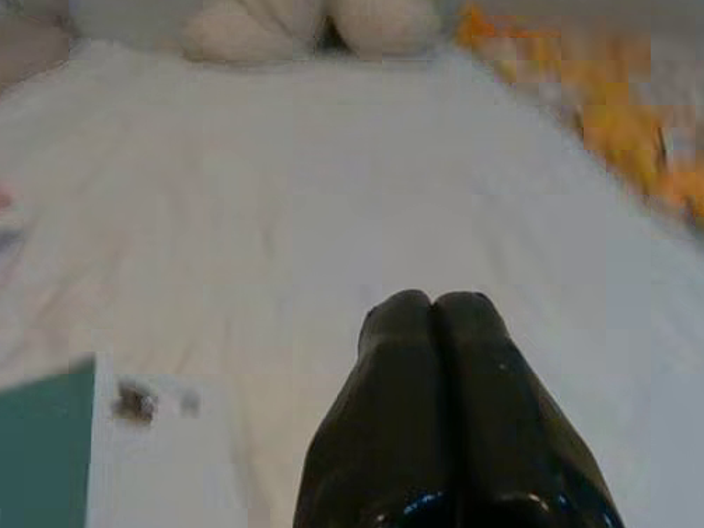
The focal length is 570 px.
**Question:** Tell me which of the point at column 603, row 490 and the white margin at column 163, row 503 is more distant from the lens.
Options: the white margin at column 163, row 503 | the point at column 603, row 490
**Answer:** the white margin at column 163, row 503

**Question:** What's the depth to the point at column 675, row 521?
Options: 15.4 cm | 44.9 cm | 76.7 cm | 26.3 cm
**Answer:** 26.3 cm

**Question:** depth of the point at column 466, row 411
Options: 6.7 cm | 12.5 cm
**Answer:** 6.7 cm

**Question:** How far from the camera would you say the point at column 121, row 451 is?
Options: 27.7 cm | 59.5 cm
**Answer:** 27.7 cm

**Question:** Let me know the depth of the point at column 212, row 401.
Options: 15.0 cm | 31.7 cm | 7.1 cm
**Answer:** 31.7 cm

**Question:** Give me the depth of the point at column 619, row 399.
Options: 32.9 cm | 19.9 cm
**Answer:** 32.9 cm

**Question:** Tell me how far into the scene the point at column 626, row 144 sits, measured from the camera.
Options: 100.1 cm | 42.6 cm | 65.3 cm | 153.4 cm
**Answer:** 65.3 cm

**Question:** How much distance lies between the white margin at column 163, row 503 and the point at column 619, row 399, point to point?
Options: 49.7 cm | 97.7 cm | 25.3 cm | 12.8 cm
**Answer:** 25.3 cm

